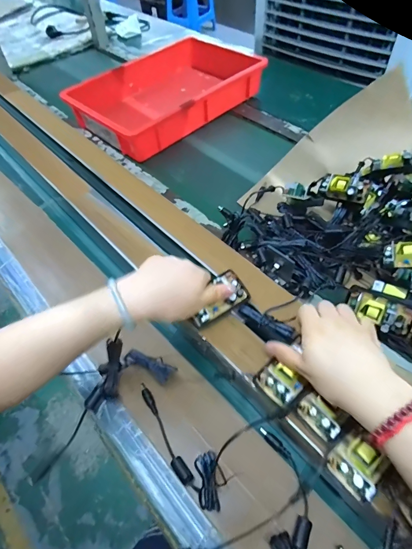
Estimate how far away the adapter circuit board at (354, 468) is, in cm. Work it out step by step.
Edges: (334, 447), (376, 493)
Real size ≈ 5.6 cm
Apparent size = √((376 − 334)² + (493 − 447)²) = 62 px
Focal length ≈ 330 px
Distance = focal length × real size / apparent size = 330 × 5.6 / 62 = 29.8 cm
